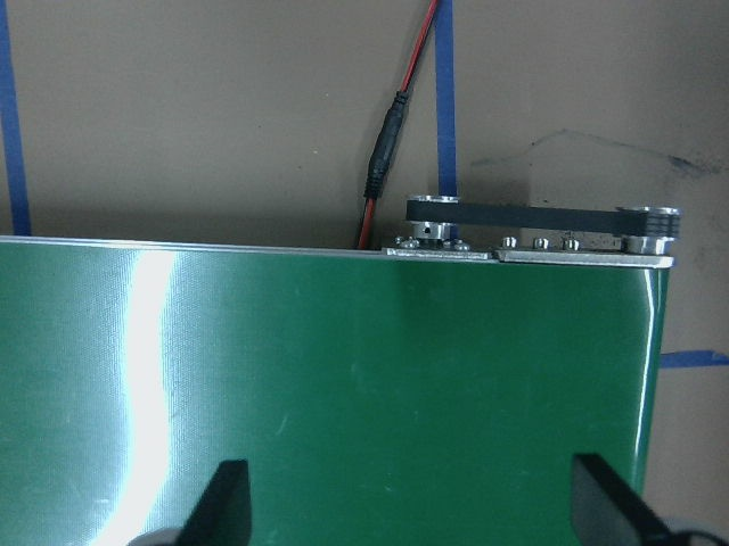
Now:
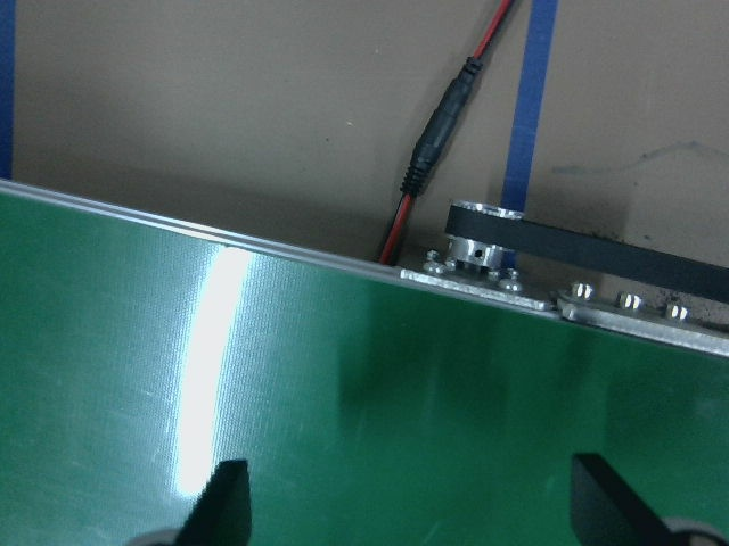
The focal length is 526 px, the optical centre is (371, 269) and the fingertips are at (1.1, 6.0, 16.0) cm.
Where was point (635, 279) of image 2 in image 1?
[542, 228]
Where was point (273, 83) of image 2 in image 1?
[250, 129]
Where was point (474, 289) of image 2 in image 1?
[439, 253]
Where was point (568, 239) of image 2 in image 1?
[492, 210]
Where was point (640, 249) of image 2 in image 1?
[542, 209]
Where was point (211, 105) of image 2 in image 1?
[201, 153]
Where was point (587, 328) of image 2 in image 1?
[517, 264]
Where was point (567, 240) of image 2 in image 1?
[492, 211]
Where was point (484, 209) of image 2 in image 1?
[432, 199]
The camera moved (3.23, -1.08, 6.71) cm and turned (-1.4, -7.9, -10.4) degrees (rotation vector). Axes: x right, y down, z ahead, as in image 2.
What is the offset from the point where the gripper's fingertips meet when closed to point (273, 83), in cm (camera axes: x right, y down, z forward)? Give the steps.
Match in image 1: (250, 129)
Lens distortion: small
Without the rotation = (250, 129) rotated by (1.4, 7.9, 10.4) degrees = (351, 105)
Parallax in x = 351 − 273 = 78 px
Pixels from centre = 351 − 371 = -20 px
Depth = (focal length × move right − pixels from centre × move ahead) / parallax = (526 × 3.23 − (-20) × 6.71) / 78 = (1698.98 − (-134.2)) / 78 = 1833.18 / 78 = 23.5 cm
Right of the camera = (x − centre x) × depth / focal length = (273 − 371) × 23.5 / 526 = -4.4 cm
Down from the camera = (y − centre y) × depth / focal length = (83 − 269) × 23.5 / 526 = -8.3 cm
Offset = (right, down, depth) − fingertips = (-4.4, -8.3, 23.5) − (1.1, 6.0, 16.0) = (-5.5, -14.3, 7.5) cm
Between the fingers? no
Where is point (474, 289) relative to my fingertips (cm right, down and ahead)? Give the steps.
Match in image 1: (439, 253)
Lens distortion: small
Without the rotation = (439, 253) rotated by (1.4, 7.9, 10.4) degrees = (517, 259)
Parallax in x = 517 − 474 = 43 px
Pixels from centre = 517 − 371 = 146 px
Depth = (focal length × move right − pixels from centre × move ahead) / parallax = (526 × 3.23 − 146 × 6.71) / 43 = (1698.98 − 979.66) / 43 = 719.32 / 43 = 16.7 cm
Right of the camera = (x − centre x) × depth / focal length = (474 − 371) × 16.7 / 526 = 3.3 cm
Down from the camera = (y − centre y) × depth / focal length = (289 − 269) × 16.7 / 526 = 0.6 cm
Offset = (right, down, depth) − fingertips = (3.3, 0.6, 16.7) − (1.1, 6.0, 16.0) = (2.2, -5.4, 0.7) cm
Between the fingers? no
